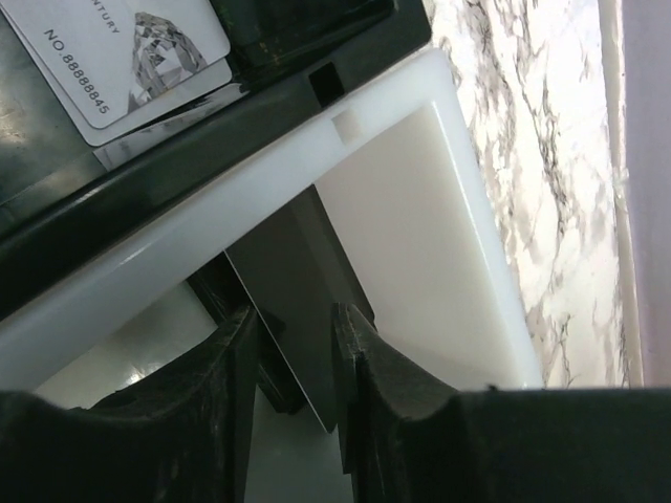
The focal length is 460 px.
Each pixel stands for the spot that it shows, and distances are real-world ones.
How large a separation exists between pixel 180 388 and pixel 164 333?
83 mm

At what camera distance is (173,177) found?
0.076 meters

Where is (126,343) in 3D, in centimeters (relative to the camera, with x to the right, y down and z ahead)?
(-6.9, 3.0, 14.7)

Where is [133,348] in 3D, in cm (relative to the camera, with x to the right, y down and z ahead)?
(-6.7, 3.2, 14.8)

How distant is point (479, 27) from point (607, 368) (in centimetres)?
29.5

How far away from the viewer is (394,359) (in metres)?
0.095

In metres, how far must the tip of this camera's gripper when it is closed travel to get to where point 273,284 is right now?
0.020

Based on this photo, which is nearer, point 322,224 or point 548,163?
point 322,224

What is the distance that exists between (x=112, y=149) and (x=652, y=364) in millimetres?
480

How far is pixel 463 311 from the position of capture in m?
0.148

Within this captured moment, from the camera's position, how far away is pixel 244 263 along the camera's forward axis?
0.513 ft

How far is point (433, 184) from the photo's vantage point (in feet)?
0.402

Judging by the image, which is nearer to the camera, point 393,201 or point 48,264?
point 48,264

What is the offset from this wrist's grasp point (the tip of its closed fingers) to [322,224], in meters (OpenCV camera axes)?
(0.008, -0.029, 0.022)

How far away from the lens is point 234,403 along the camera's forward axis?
0.098 meters

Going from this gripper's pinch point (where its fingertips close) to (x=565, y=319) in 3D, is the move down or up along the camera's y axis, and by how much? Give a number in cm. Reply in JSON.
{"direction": "down", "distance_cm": 2.9}

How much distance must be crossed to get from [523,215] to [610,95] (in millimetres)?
128

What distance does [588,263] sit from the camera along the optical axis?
0.335 metres

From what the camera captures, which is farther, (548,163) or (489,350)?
(548,163)

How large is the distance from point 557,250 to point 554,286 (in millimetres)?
24

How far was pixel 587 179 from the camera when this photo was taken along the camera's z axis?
319mm

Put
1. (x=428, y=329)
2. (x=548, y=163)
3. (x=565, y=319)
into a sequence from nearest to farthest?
(x=428, y=329)
(x=548, y=163)
(x=565, y=319)

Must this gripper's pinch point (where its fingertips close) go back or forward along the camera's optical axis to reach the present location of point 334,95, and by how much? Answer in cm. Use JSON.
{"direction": "back", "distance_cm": 5.5}

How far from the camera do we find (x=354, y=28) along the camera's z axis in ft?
0.328

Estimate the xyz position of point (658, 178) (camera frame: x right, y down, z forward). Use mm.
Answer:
(246, -55, 352)

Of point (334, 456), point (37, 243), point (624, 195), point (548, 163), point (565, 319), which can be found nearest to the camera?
point (37, 243)

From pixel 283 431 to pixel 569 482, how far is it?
16.7 cm
